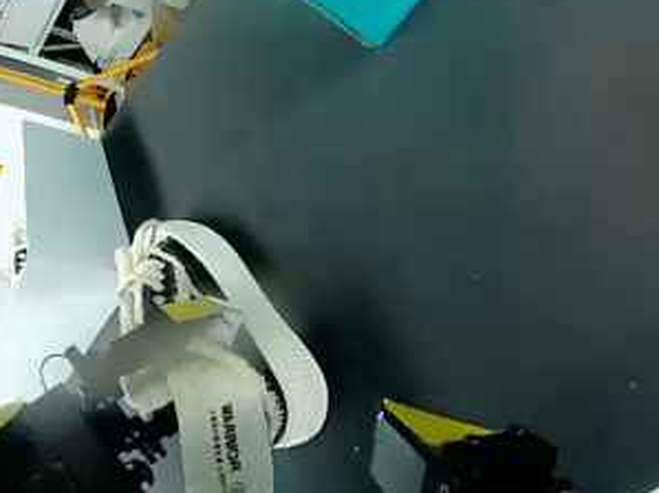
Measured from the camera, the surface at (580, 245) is 236 mm away.
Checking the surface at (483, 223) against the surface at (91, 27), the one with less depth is the surface at (483, 223).
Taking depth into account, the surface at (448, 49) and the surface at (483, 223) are 127 mm apart.
